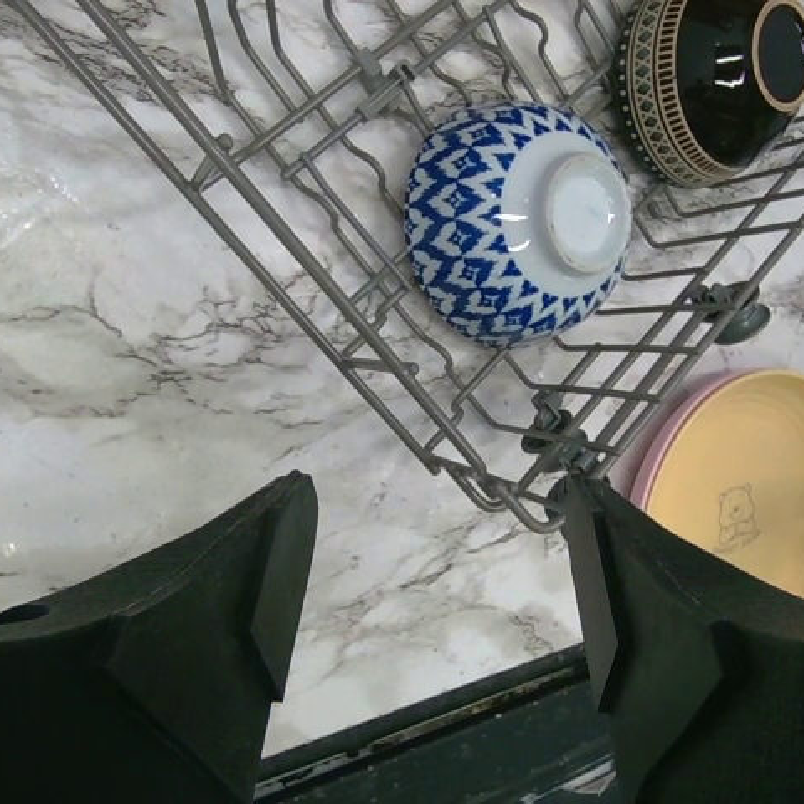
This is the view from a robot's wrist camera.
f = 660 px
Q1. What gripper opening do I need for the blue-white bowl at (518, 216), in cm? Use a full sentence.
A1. The blue-white bowl at (518, 216) is roughly 9.8 cm across.

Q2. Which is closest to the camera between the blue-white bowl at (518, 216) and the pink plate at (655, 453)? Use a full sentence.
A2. Looking at the blue-white bowl at (518, 216) and the pink plate at (655, 453), the camera sits closer to the blue-white bowl.

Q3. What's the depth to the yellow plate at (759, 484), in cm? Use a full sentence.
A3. From the lens, the yellow plate at (759, 484) is about 44.1 cm away.

